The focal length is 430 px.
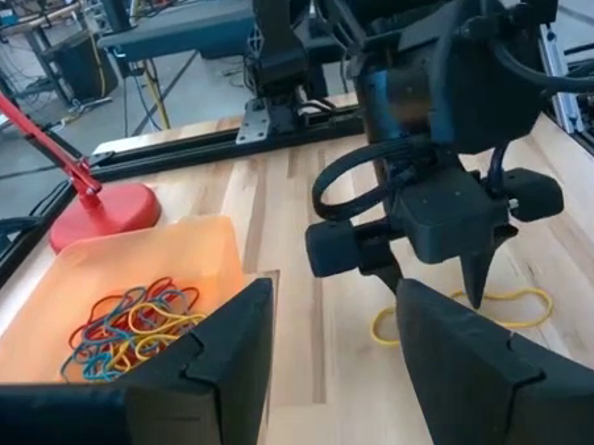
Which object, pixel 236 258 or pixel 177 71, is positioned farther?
pixel 177 71

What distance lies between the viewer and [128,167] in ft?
2.29

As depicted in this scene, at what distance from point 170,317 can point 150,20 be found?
0.93m

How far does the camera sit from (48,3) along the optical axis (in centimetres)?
406.4

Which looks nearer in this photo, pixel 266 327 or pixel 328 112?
pixel 266 327

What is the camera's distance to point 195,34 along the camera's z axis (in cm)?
95.7

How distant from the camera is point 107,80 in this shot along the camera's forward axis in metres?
4.01

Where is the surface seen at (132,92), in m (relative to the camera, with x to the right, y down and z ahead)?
(-1.583, -1.247, 4.083)

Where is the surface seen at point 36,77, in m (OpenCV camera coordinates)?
(-2.506, -1.398, 4.061)

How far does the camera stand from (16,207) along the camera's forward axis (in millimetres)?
2774

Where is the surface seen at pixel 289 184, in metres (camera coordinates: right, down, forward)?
(-0.011, -0.050, 0.574)

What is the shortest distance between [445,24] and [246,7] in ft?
2.80

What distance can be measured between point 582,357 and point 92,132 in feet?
12.93

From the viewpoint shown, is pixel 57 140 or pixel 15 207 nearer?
pixel 57 140

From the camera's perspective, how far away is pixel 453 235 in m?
0.25

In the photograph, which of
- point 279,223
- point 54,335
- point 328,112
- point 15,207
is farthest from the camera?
point 15,207

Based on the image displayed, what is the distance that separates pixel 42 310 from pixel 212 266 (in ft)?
0.54

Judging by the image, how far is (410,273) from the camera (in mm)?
400

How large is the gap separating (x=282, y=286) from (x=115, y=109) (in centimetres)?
409.1

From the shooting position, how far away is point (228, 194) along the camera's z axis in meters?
0.59

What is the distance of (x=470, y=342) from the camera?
71 mm

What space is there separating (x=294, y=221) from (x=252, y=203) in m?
0.08

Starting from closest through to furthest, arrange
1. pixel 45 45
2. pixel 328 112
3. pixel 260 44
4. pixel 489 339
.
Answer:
pixel 489 339 → pixel 260 44 → pixel 328 112 → pixel 45 45
